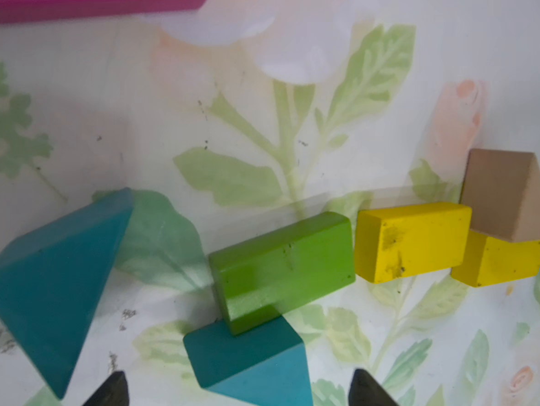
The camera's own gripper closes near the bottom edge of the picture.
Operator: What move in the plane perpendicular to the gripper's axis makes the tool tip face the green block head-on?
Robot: Right 0.6 in, then up 0.6 in.
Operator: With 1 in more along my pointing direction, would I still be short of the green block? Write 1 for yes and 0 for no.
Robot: 1
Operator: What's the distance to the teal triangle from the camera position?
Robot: 4.4 in.
